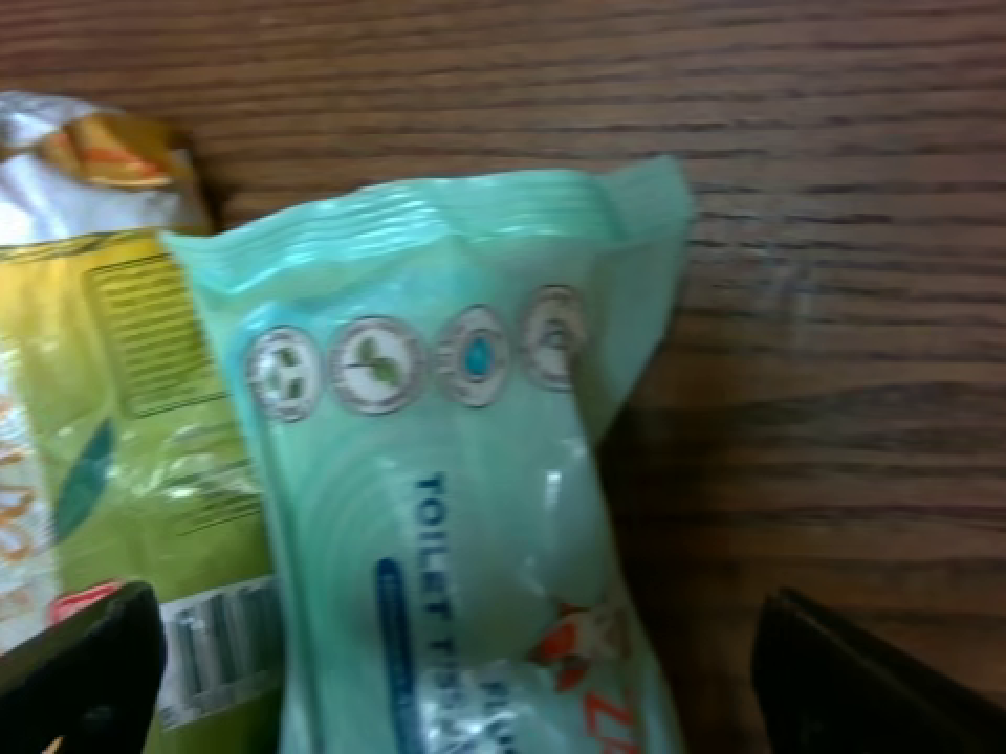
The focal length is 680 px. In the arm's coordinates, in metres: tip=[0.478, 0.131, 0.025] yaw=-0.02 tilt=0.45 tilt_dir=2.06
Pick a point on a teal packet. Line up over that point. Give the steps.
Teal packet: pixel (434, 313)
Where the gripper would land: (453, 623)
Error right in the image ≈ -0.004 m
Error up in the image ≈ 0.043 m
Image right, in the arm's axes = (cos(yaw), sin(yaw)) = (cos(-0.02), sin(-0.02)) = (1.000, -0.020)
Image up, in the arm's axes = (-sin(yaw), cos(yaw)) = (0.020, 1.000)
Move = error right * image right + error up * image up = -0.004 * (1.000, -0.020) + 0.043 * (0.020, 1.000) = (-0.003, 0.043) m
New position = tip + move = (0.478, 0.131) + (-0.003, 0.043) = (0.475, 0.174) m
Length of the move = sqrt((-0.003)^2 + 0.043^2) = 0.043 m
Lined up before moving (within 0.02 m)? 0.043 >= 0.02, so no
